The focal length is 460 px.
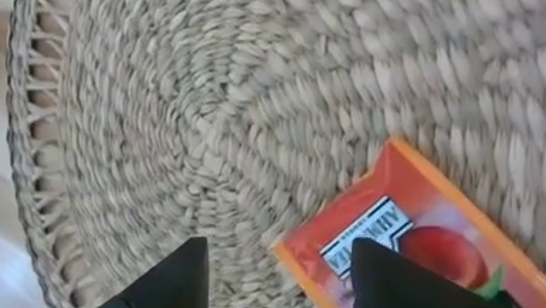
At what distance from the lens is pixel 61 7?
0.249m

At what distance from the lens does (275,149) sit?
0.563ft

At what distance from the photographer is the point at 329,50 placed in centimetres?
15.7

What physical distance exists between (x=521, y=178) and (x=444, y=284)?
60mm

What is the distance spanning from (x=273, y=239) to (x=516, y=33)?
0.102 m

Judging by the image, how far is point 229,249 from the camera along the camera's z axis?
0.188 meters

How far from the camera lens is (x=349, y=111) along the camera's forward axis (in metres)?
0.154

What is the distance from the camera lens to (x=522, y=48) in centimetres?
12.5

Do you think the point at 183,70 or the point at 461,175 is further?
the point at 183,70

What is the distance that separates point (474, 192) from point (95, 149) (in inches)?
7.30

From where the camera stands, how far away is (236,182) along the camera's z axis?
0.184 metres

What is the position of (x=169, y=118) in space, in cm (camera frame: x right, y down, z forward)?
(-4.6, -1.6, 20.4)

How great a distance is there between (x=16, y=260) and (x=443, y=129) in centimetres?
30.6

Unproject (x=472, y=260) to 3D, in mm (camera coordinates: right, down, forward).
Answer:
(56, 30, 133)

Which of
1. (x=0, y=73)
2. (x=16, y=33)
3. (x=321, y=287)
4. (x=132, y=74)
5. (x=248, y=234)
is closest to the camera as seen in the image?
(x=321, y=287)

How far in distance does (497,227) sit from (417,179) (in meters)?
0.024

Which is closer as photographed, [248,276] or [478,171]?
[478,171]

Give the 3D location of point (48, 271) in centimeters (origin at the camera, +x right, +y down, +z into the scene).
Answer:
(-14.2, 7.5, 28.0)

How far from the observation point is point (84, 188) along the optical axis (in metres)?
0.248

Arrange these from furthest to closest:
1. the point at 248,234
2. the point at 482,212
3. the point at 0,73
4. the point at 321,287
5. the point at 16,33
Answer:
the point at 0,73 → the point at 16,33 → the point at 248,234 → the point at 321,287 → the point at 482,212

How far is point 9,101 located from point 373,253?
0.284 m

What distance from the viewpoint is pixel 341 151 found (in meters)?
0.156
